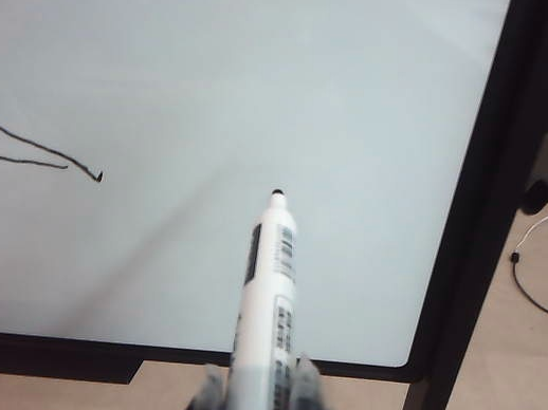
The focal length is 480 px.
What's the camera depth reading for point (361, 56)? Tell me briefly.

The z-distance from the camera to point (361, 56) is 275 millimeters.

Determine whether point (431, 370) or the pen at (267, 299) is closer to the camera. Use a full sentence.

Between point (431, 370) and the pen at (267, 299), the one that comes first in depth is the pen at (267, 299).

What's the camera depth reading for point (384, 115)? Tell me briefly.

The z-distance from the camera to point (384, 115) is 292 millimeters.

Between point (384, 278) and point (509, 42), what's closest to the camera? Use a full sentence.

Of point (384, 278) and point (509, 42), nearest the camera position is point (509, 42).

